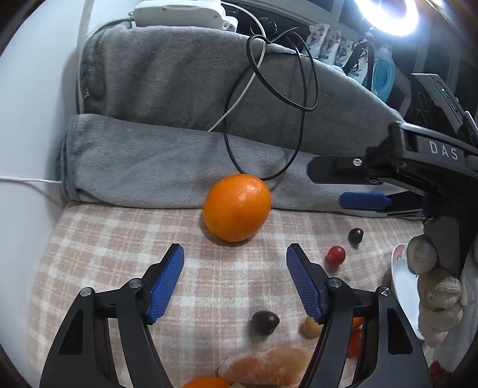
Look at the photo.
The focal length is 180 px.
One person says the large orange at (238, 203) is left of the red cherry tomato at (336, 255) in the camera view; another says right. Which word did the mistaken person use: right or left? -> Right.
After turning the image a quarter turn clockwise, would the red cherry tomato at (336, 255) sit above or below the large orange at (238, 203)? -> Below.
